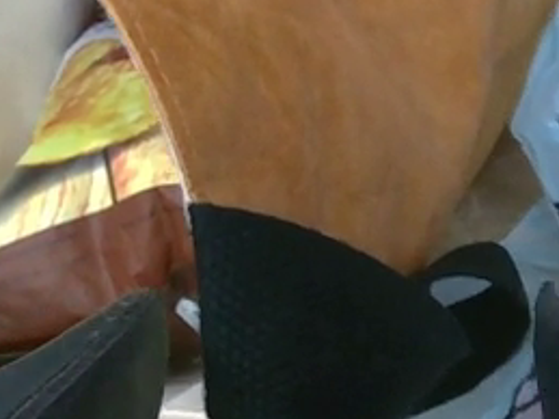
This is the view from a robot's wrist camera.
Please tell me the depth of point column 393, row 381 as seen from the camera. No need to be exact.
Approximately 171 mm
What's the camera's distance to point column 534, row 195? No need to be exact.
Approximately 358 mm
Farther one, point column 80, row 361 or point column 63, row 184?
Point column 63, row 184
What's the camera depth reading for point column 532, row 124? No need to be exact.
Approximately 278 mm
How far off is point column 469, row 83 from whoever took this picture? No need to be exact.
Approximately 246 mm
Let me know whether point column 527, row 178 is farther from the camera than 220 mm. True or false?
True
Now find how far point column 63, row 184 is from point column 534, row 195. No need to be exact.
Approximately 196 mm
